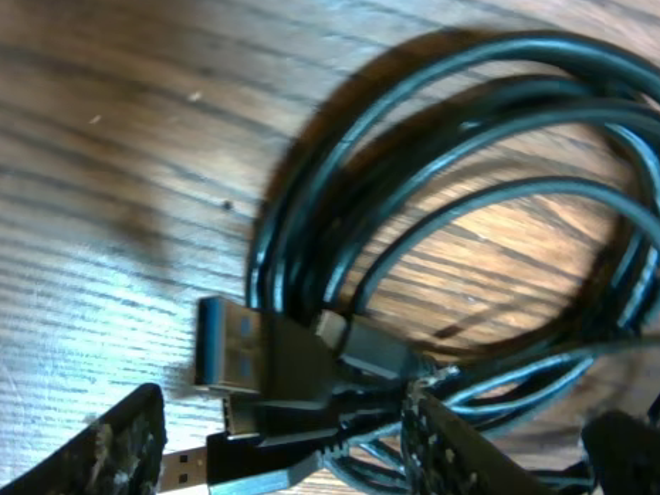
Pixel 219,135 has a depth from the camera of 9.2 cm.
The distance from the camera to pixel 19,131 is 8.2 cm.
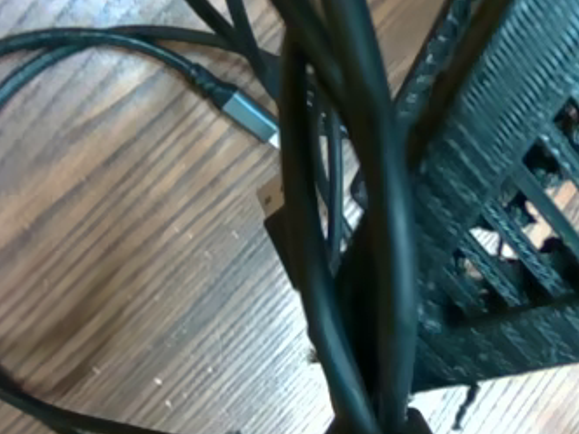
Pixel 389,0 has a depth from the camera of 22.4 cm.
The distance from the camera to pixel 438,190 is 6.0 cm.
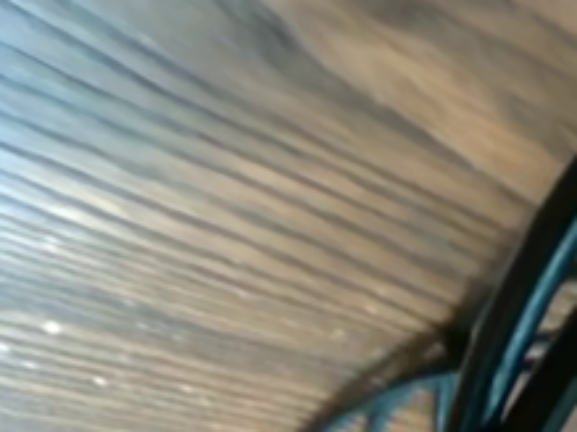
Pixel 214,190 has a depth from the camera of 14.8 cm.
The distance from the camera to pixel 449,135 is 14.3 cm.
